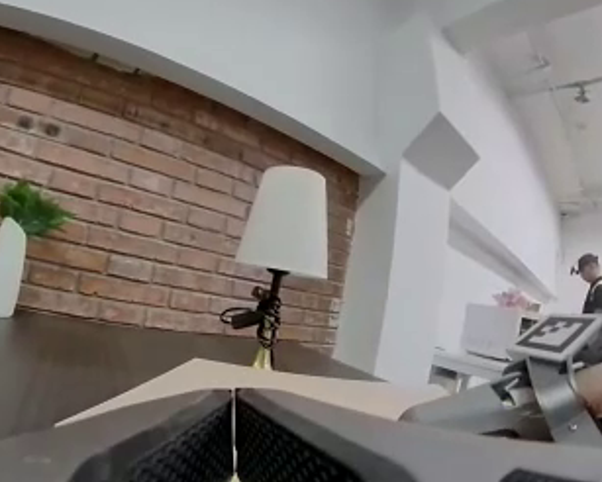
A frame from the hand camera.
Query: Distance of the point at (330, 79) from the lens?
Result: About 99.7 cm.
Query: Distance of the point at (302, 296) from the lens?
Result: About 105.1 cm.
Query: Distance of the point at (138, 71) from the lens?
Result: About 68.8 cm.
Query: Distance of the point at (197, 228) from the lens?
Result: About 80.2 cm.
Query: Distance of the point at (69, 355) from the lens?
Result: About 38.2 cm.
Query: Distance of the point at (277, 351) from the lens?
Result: About 81.9 cm.
